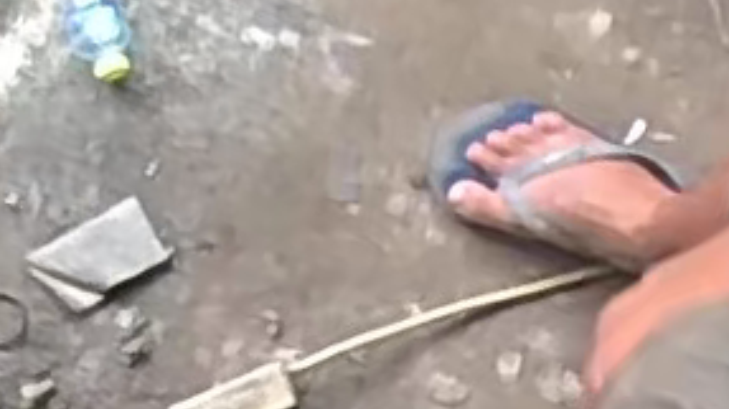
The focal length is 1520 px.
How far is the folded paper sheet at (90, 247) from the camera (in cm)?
133.3
